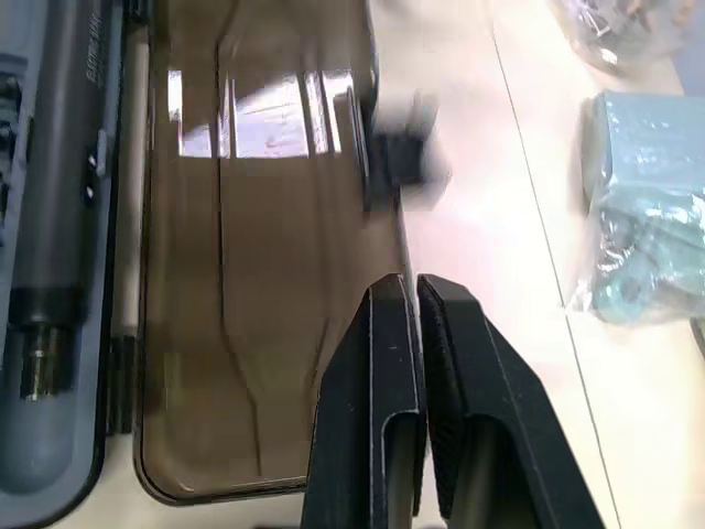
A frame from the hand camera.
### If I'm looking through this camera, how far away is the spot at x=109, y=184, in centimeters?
14.8 centimeters

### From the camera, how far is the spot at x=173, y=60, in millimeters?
179 millimeters

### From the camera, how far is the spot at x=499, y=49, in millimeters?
359 millimeters

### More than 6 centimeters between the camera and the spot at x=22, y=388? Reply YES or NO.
YES

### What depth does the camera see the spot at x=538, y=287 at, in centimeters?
28.1 centimeters

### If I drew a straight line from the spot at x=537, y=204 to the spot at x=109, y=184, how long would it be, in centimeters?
27.7 centimeters

